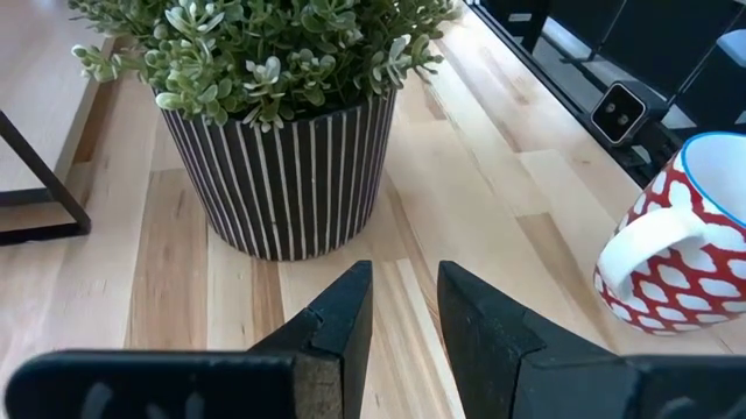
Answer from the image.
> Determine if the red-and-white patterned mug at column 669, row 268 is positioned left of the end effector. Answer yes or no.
No.
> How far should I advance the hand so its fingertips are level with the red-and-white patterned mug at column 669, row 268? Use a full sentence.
The gripper's remaining advance to be level with the red-and-white patterned mug at column 669, row 268 is 3 inches.
